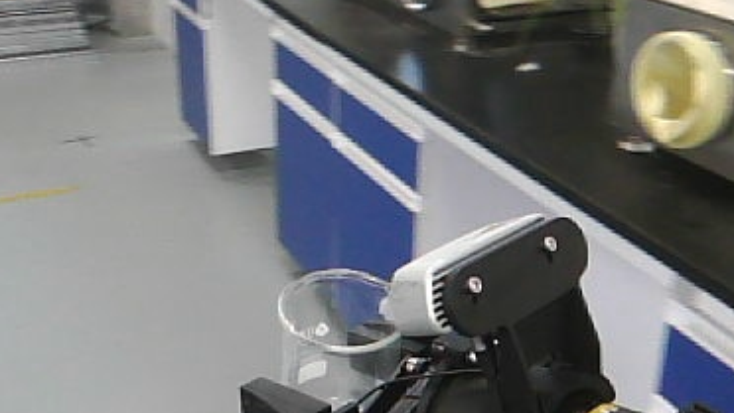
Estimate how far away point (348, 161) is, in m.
2.006
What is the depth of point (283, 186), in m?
2.408
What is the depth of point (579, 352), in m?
0.362
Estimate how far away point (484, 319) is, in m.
0.322
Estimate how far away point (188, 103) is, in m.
3.148
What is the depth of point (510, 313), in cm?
33.1
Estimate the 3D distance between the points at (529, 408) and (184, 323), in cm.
218.0
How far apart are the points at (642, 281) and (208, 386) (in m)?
1.179
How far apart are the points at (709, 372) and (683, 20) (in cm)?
45.1
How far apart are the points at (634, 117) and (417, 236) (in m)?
0.621
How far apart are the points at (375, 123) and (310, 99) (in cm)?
31.1
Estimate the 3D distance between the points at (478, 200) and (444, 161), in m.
0.139
